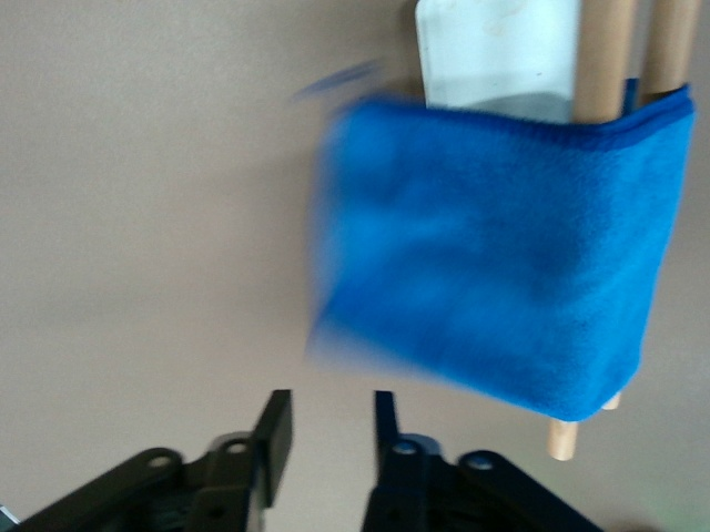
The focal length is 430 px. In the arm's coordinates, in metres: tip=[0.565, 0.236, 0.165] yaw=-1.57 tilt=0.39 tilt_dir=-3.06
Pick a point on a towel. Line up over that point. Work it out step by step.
Towel: at (489, 246)
Spot straight below the gripper: (334, 270)
Offset right in the picture ≈ 0.077 m
Offset up in the picture ≈ 0.045 m
Picture right, in the arm's axes = (cos(yaw), sin(yaw)) = (cos(-1.57), sin(-1.57)) = (0.001, -1.000)
Picture up, in the arm's axes = (-sin(yaw), cos(yaw)) = (1.000, 0.001)
Move = offset right × picture right + offset up × picture up = 0.077 × (0.001, -1.000) + 0.045 × (1.000, 0.001) = (0.045, -0.077) m
Goal = tip + move = (0.565, 0.236) + (0.045, -0.077) = (0.610, 0.159) m
Distance to move = √(0.045² + (-0.077)²) = 0.089 m
Lined up already (within 0.02 m)? 0.089 ≥ 0.02, so no
